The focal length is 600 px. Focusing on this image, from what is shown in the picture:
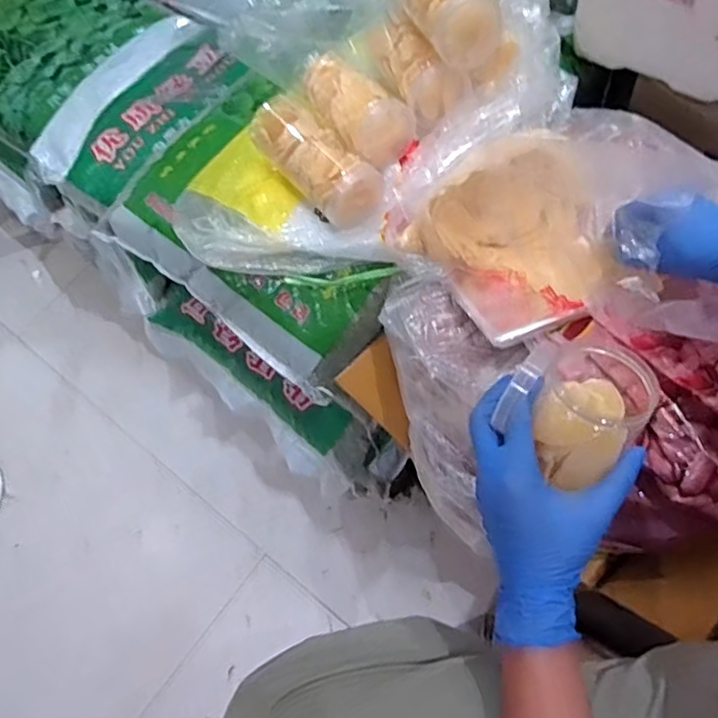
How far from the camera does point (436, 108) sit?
0.680 metres

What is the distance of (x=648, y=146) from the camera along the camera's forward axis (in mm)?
652

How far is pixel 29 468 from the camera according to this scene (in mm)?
1276

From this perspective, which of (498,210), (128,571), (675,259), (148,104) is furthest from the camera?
(128,571)

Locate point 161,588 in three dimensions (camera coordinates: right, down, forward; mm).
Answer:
(-366, 428, 1159)

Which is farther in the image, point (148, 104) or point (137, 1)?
point (137, 1)

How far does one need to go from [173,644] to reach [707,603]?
906 mm

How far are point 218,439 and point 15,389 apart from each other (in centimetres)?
46.3

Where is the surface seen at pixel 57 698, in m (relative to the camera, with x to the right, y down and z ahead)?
(-0.511, 0.579, 1.075)

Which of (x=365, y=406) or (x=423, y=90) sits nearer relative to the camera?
(x=423, y=90)

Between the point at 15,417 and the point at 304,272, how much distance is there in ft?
3.071

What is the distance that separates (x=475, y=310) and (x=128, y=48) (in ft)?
2.527

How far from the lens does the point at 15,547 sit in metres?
1.216

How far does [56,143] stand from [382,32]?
22.46 inches

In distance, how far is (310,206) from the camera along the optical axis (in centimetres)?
67.6

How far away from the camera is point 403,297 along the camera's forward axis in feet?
2.194

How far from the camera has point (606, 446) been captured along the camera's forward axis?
16.24 inches

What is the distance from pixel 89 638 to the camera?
1120 millimetres

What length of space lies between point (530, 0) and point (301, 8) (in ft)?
0.859

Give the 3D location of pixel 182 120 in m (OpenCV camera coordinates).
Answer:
(-0.256, -0.351, 0.899)

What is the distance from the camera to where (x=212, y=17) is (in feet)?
3.259

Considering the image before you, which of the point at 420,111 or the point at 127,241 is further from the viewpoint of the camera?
the point at 127,241

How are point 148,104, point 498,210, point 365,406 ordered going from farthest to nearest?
point 148,104, point 365,406, point 498,210
